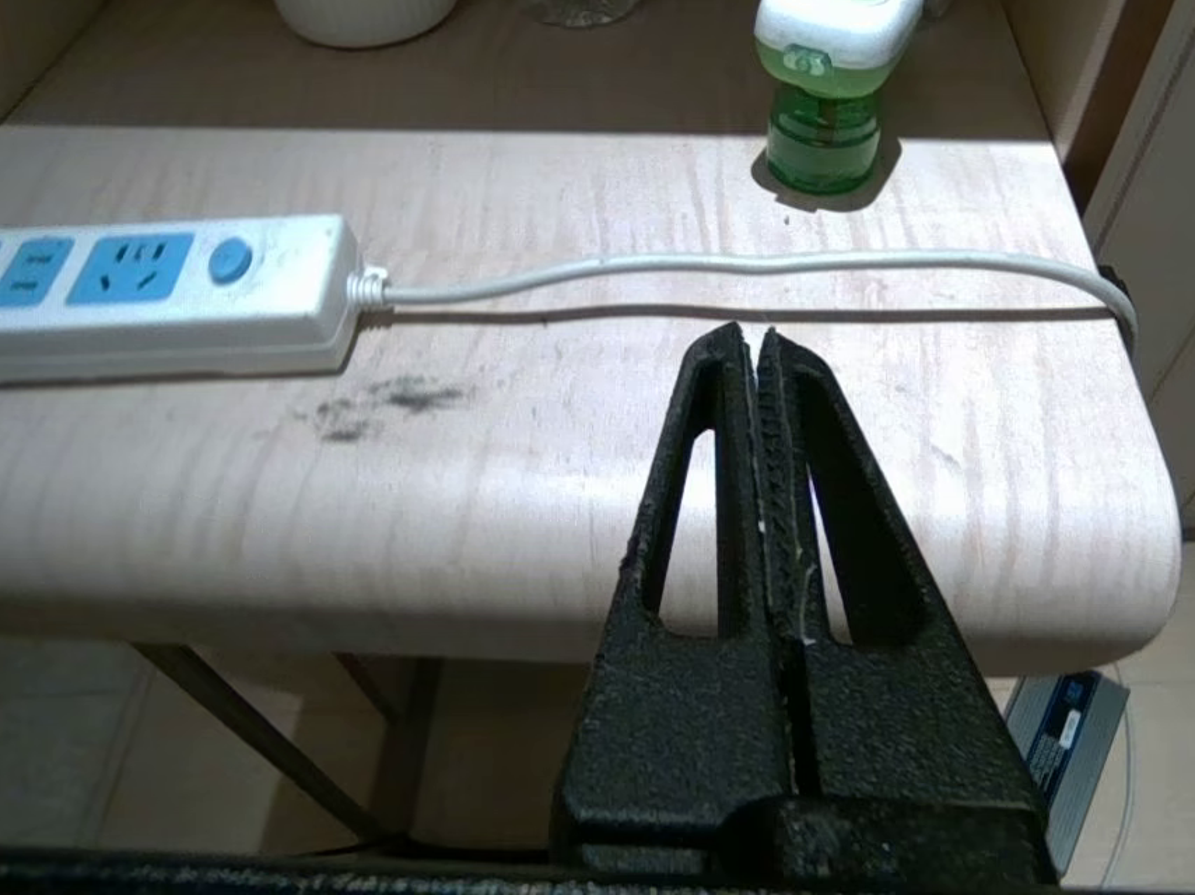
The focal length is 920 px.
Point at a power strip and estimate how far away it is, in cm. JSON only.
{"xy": [252, 284], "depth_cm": 31.4}
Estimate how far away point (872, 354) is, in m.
0.336
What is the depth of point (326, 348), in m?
0.324
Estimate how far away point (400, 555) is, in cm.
29.9
